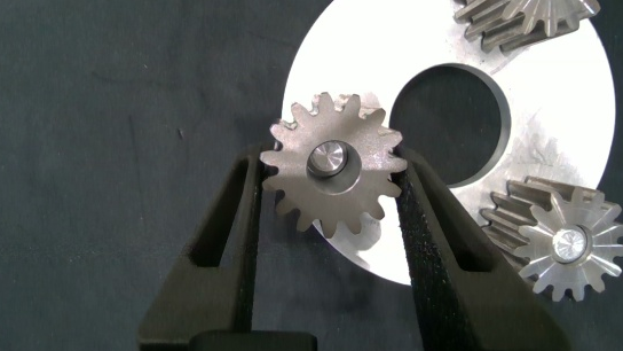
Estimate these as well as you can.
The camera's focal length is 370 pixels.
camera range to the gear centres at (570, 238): 134 millimetres
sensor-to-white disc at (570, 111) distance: 156 millimetres
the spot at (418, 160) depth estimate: 114 millimetres
